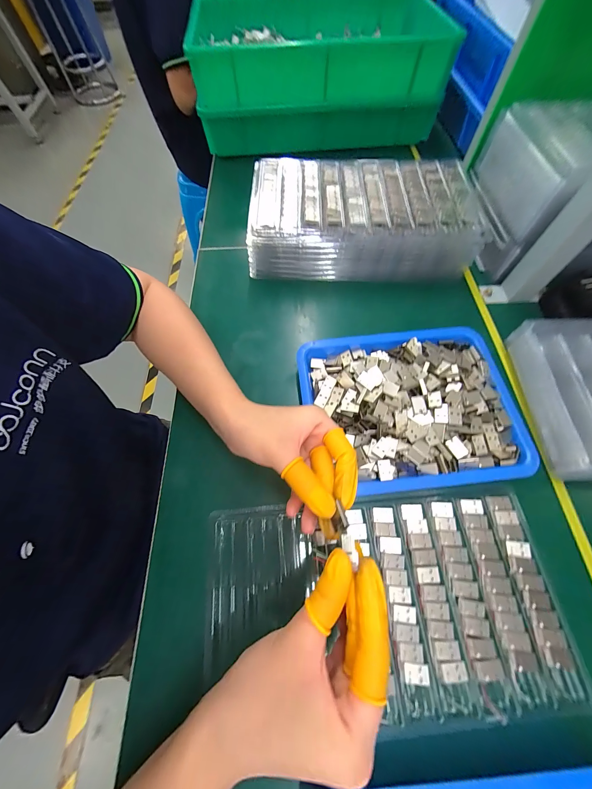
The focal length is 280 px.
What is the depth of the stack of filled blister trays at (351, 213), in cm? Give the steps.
Edges: (247, 219), (483, 220)
Physical size ≈ 33.3 cm
Size in the image = √((483 − 247)² + (220 − 219)²) = 236 px
Depth = focal length × physical size ÷ size in the image = 280 × 33.3 ÷ 236 = 39.5 cm
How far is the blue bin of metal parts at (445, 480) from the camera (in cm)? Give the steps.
Edges: (303, 402), (515, 403)
Physical size ≈ 22.2 cm
Size in the image = √((515 − 303)² + (403 − 402)²) = 212 px
Depth = focal length × physical size ÷ size in the image = 280 × 22.2 ÷ 212 = 29.3 cm
